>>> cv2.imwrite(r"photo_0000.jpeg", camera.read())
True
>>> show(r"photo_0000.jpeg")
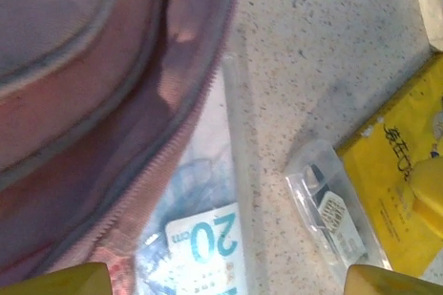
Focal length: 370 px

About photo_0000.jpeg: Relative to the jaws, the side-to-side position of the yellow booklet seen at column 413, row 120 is 15.1 cm right.
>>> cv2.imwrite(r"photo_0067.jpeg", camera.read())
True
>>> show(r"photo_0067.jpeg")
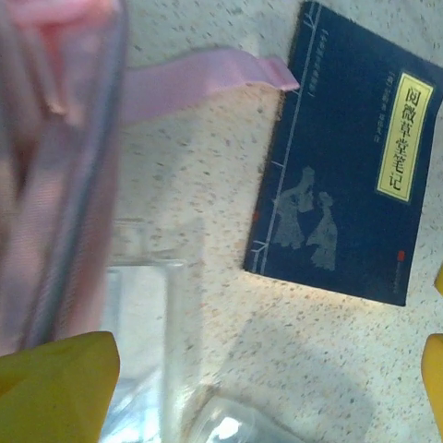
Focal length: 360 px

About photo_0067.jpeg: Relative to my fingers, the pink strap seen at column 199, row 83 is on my left.
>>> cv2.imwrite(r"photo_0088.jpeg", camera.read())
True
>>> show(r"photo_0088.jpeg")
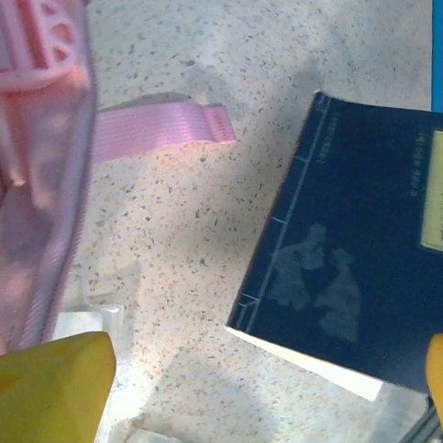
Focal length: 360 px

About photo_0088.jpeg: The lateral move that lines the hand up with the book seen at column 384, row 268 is 6.3 cm right.
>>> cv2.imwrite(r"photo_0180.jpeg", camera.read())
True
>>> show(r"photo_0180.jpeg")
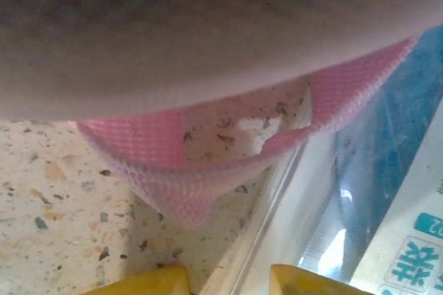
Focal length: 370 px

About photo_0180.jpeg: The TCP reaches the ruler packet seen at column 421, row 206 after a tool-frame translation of 5.7 cm right, 0.8 cm up and 2.2 cm forward.
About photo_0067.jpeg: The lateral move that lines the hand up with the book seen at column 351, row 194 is 5.6 cm right.
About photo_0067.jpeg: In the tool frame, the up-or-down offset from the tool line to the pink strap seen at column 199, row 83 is 5.0 cm up.
